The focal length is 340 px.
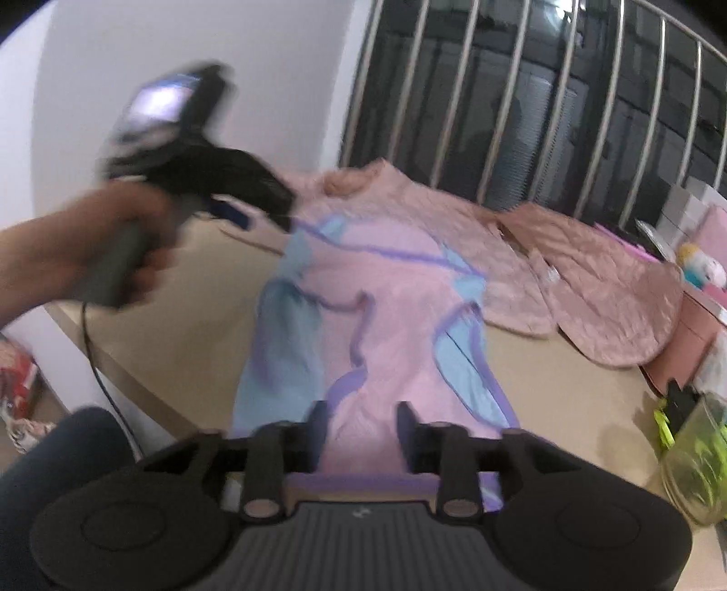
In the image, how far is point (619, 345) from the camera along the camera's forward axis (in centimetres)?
38.0

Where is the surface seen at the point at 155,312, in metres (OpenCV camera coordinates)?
(-0.197, -0.017, 0.274)

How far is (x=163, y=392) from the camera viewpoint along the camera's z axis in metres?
0.205

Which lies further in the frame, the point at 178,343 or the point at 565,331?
the point at 565,331

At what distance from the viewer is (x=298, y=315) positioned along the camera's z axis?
306 mm

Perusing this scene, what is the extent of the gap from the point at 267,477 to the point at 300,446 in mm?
20

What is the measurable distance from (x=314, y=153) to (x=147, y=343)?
917 mm

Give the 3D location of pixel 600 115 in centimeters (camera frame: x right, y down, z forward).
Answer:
(61.5, -56.2, 59.3)

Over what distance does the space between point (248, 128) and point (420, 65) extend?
51.1 cm

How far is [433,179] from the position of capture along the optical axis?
851mm

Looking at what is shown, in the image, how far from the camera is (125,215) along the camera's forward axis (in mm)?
164

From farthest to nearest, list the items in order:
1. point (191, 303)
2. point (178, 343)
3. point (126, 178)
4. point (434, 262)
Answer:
point (434, 262), point (191, 303), point (178, 343), point (126, 178)

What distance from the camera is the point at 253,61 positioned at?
55.7cm

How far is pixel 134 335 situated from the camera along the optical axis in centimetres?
24.2

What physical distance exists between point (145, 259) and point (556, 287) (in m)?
0.559

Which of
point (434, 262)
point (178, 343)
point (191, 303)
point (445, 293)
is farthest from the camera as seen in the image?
point (434, 262)

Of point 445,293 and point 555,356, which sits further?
point 445,293

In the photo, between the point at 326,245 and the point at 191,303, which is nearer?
the point at 191,303

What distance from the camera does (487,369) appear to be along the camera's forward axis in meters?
0.295

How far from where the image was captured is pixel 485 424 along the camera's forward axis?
0.238 m

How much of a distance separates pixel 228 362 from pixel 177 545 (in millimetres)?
217

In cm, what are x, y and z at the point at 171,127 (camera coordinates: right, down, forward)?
(-13.0, -13.5, 16.9)

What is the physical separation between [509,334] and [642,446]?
0.664 ft
